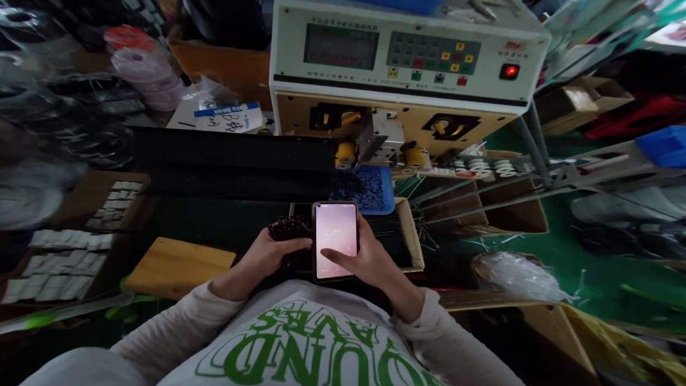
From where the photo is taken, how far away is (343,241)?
1.020 feet

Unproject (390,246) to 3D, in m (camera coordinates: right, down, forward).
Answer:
(0.173, 0.268, 0.746)

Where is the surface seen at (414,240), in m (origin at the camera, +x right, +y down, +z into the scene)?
(0.245, 0.221, 0.704)

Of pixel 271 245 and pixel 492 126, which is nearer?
pixel 271 245

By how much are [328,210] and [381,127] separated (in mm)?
196

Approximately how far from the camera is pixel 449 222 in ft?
4.162

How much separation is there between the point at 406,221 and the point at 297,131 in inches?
22.10

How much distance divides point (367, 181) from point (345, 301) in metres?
0.410

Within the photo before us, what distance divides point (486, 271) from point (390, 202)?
3.516ft

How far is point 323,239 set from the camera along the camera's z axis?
298 millimetres

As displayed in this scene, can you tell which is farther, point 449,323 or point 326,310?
point 449,323

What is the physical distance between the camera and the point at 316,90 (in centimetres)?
31.9

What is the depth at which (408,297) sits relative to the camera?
25.4cm

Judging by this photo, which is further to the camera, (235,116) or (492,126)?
(235,116)

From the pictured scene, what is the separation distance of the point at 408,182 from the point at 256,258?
1159 millimetres

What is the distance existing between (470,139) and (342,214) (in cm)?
36.6

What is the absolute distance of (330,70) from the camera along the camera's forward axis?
0.315 meters

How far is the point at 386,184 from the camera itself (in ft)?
1.906

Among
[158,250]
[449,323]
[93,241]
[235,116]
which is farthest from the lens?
[93,241]

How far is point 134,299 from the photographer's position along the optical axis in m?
0.739

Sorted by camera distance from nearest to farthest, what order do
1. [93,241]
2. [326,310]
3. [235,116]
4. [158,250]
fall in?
[326,310] < [235,116] < [158,250] < [93,241]

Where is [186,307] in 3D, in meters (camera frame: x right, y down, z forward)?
(-0.199, 0.193, 0.217)

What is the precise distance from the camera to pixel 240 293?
24.5cm
